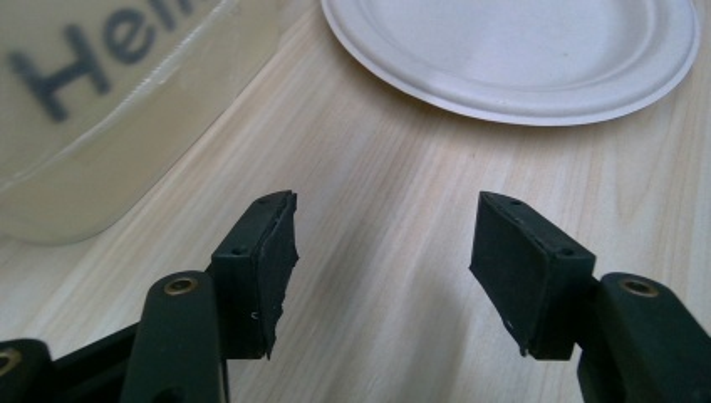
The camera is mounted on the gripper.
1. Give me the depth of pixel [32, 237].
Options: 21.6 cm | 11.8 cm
11.8 cm
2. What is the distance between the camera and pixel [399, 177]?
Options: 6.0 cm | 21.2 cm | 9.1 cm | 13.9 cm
13.9 cm
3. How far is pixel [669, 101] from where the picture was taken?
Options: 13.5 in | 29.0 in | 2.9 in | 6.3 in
6.3 in
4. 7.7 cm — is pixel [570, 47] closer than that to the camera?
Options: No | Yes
No
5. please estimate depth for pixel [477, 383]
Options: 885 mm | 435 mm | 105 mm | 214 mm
105 mm
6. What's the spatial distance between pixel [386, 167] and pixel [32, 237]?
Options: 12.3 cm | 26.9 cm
12.3 cm
